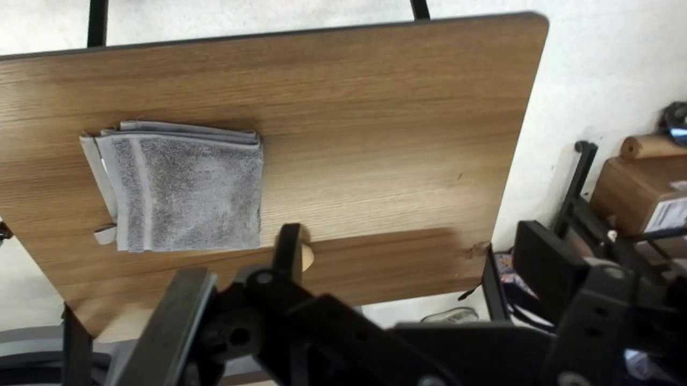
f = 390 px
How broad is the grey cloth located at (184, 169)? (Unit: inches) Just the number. 6.2
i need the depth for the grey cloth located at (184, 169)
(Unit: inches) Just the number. 16.5
